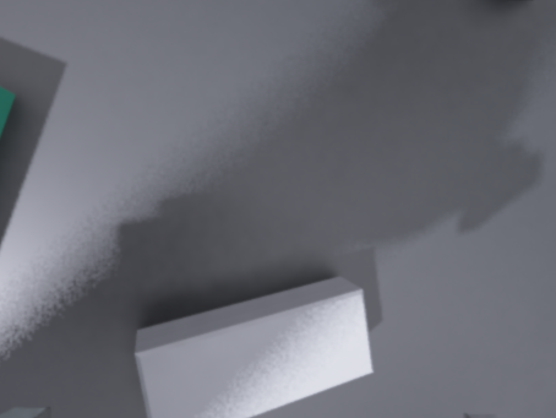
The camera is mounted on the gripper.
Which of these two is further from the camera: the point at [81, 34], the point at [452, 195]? the point at [452, 195]
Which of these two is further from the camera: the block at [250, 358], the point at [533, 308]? the point at [533, 308]
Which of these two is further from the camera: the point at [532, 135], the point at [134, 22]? the point at [532, 135]
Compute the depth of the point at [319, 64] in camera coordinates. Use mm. ~152 mm
